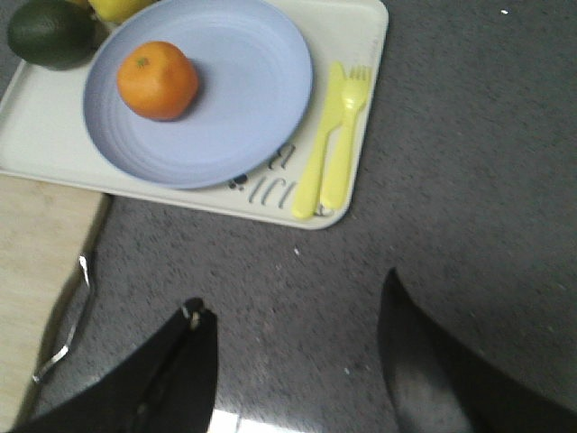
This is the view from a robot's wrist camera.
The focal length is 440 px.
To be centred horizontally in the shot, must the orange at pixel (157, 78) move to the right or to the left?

right

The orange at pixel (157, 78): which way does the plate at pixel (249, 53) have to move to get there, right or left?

left

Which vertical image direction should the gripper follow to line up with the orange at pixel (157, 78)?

up

